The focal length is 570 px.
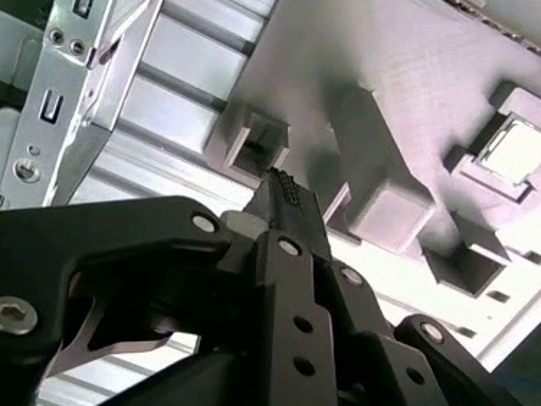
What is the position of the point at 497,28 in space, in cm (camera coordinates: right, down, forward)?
(12.6, -9.7, 33.0)

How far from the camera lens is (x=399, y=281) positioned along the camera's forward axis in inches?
17.15

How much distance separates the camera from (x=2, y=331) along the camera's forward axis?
2.76 inches

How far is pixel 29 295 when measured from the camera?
7.8 centimetres

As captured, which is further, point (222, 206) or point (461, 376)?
point (222, 206)

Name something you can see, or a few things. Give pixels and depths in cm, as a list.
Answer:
- fixture (386, 48): 34.7 cm
- cpu (515, 153): 36.5 cm

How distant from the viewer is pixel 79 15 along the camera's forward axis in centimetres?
17.5

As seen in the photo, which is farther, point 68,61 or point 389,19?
point 389,19

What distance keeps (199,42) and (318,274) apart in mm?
253

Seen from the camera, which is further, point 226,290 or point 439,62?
point 439,62

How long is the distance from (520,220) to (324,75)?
0.575 feet

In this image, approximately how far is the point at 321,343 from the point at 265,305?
0.037ft

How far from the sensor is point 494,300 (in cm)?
44.4

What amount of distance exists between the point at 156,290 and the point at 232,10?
0.871 ft

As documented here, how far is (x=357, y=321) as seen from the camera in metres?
0.114

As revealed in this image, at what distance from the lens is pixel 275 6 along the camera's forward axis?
1.108ft

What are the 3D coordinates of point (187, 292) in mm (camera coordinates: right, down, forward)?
(-16, 18, 111)

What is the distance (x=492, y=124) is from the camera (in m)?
0.365
